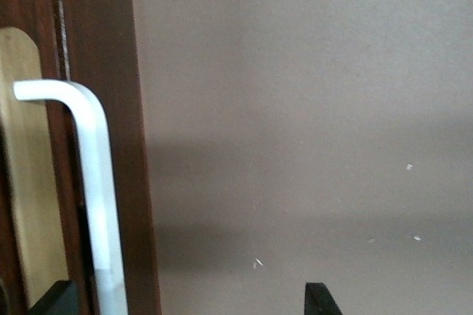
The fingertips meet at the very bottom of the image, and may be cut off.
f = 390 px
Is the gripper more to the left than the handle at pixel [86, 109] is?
No
